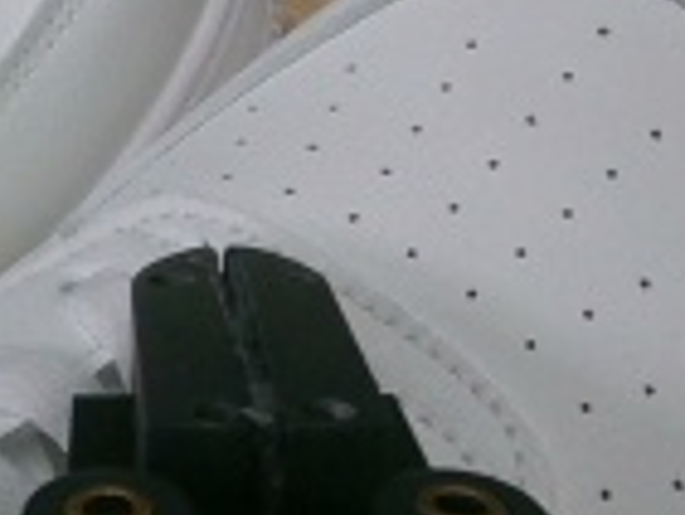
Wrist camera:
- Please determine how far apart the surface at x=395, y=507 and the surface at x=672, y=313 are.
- Close to 0.048 meters.
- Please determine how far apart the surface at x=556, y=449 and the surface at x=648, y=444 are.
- Close to 0.008 meters.
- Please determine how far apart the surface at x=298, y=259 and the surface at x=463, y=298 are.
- Close to 0.018 meters.
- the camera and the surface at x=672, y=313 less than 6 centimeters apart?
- no
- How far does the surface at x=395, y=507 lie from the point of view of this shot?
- About 0.073 meters.
